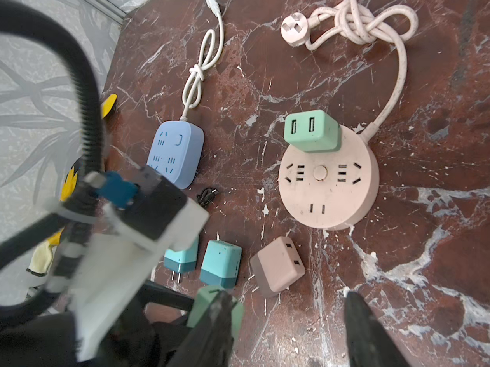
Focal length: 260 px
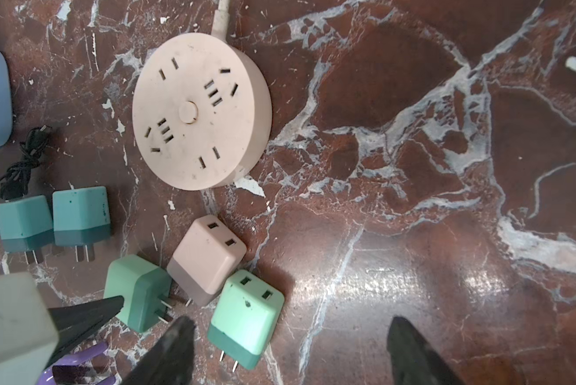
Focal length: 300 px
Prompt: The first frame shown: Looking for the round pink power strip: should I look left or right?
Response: right

